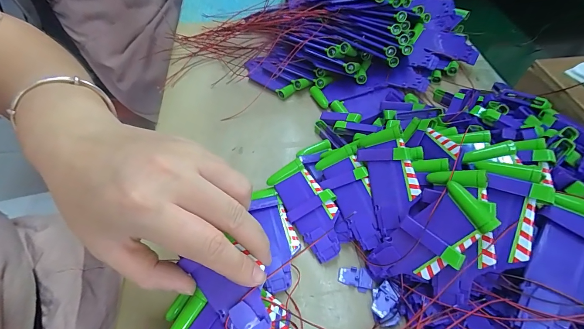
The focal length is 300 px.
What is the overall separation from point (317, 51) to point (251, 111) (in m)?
0.11

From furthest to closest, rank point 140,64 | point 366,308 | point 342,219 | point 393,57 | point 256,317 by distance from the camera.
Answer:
point 140,64, point 393,57, point 342,219, point 366,308, point 256,317

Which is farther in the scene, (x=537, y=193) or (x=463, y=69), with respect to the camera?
(x=463, y=69)

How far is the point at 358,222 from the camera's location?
247mm

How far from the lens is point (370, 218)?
0.24 m

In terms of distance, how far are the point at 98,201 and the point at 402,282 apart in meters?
0.20

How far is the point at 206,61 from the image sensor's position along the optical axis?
40.9 centimetres

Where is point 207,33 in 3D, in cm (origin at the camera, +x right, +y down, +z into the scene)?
(-12.7, -19.6, 44.3)

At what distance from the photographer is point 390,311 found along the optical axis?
0.22 metres

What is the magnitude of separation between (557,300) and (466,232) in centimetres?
5.6

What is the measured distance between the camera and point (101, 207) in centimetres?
14.5

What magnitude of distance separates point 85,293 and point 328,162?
0.28m

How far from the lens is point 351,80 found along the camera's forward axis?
0.36 m

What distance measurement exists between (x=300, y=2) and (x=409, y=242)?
34.1 cm

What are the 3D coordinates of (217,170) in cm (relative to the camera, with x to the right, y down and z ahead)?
(-4.3, 0.3, 16.9)

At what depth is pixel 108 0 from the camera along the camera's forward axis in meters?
0.61

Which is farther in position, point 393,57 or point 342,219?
point 393,57

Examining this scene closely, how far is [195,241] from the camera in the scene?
149 mm

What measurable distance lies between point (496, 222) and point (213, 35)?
0.42 meters

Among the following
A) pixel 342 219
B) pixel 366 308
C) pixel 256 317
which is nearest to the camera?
pixel 256 317

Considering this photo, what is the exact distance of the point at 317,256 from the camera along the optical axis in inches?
9.56

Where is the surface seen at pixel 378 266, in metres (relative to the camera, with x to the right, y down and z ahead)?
(0.066, 0.078, 0.226)

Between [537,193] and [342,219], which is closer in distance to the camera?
[537,193]
